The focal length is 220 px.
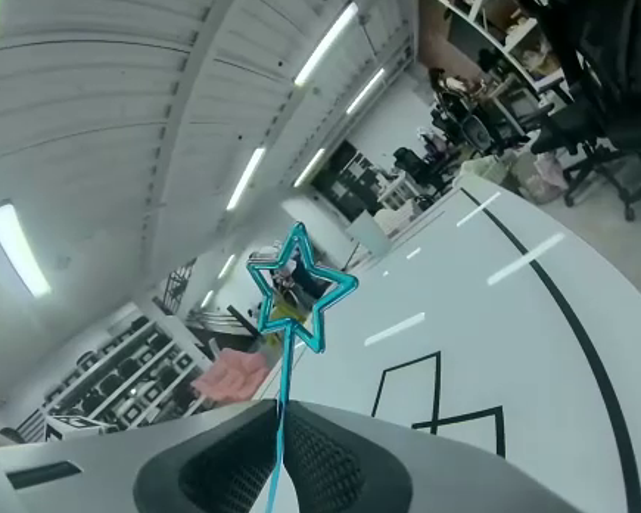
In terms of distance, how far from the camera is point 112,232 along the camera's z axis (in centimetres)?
206.0

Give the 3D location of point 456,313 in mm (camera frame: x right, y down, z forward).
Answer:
(140, 54, 211)

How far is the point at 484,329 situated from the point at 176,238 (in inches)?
175.00

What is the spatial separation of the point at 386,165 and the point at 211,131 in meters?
4.41

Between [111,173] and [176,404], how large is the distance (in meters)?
2.93

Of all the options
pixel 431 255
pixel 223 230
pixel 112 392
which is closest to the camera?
pixel 431 255

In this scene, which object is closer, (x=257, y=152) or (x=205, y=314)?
(x=257, y=152)

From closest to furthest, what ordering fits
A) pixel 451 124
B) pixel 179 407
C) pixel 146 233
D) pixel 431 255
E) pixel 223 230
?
pixel 431 255
pixel 179 407
pixel 146 233
pixel 451 124
pixel 223 230

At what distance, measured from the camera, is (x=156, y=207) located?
2.42 meters

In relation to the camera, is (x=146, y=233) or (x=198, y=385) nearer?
(x=198, y=385)

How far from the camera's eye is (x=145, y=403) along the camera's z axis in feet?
6.11

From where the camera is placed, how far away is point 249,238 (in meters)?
4.82

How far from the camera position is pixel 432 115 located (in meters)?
3.97

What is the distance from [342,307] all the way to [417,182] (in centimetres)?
436.9

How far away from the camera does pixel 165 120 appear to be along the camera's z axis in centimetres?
182.1

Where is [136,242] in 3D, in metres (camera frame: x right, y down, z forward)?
(-2.702, -0.297, 2.685)

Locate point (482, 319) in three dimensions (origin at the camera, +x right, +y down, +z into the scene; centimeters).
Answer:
(14.4, 5.0, 17.4)

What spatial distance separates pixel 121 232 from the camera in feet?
7.50

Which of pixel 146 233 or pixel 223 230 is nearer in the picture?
pixel 146 233

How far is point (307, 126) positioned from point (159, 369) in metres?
5.24

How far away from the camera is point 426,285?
1.013 feet

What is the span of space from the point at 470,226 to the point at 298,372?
39.6 centimetres

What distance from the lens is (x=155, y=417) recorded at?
1836 mm
